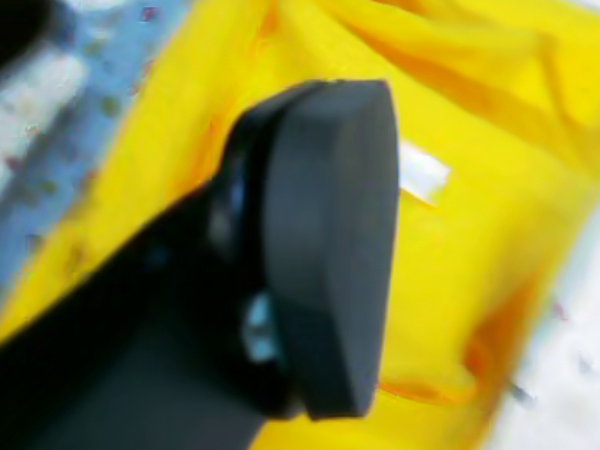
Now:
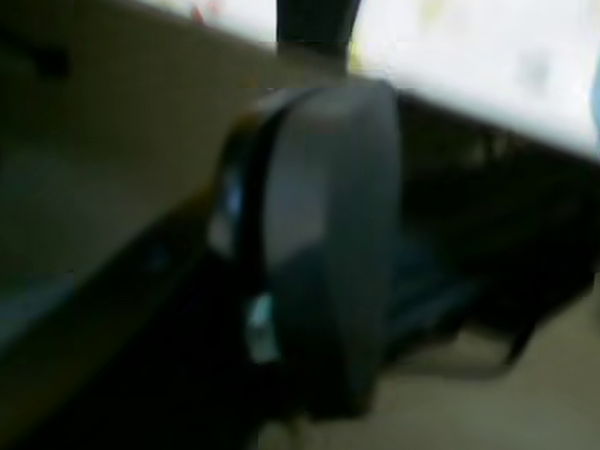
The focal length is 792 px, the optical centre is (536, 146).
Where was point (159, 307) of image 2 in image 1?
on the gripper
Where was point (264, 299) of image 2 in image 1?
on the gripper
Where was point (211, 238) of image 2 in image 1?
on the gripper
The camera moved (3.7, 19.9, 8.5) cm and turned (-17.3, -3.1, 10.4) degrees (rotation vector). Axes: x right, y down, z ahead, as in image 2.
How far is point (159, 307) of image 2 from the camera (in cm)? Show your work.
Match in image 1: it moves with the camera, so can't triangulate
Depth by eye ≈ 7.2 cm
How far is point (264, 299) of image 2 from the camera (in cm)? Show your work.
Match in image 1: it moves with the camera, so can't triangulate
Depth by eye ≈ 8.4 cm
